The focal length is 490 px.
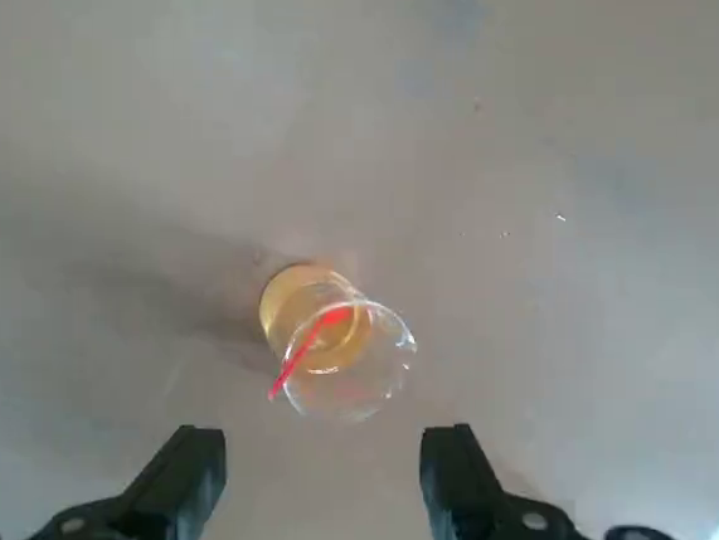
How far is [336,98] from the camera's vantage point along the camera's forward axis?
327 millimetres

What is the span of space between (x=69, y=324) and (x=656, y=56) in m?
0.49

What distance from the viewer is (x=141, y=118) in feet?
0.96

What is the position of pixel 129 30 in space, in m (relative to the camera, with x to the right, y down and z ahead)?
(-0.131, -0.136, 0.278)

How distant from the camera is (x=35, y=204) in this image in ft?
0.93

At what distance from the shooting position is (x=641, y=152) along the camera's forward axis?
16.89 inches

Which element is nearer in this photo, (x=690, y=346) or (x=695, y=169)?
(x=695, y=169)

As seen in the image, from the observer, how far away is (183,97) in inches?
11.67

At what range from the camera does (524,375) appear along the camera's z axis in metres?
0.46

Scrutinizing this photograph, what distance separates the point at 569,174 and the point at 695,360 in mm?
297

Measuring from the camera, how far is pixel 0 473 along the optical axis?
1.045 ft

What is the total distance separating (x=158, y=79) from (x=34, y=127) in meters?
0.07

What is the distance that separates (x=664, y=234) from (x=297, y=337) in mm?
391

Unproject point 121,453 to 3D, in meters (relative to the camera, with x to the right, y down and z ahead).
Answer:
(-0.171, 0.132, 0.343)

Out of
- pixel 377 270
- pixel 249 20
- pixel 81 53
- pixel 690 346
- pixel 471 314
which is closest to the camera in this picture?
pixel 81 53

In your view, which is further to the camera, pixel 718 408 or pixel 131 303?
pixel 718 408

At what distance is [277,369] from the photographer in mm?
367

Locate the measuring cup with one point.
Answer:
(335, 343)
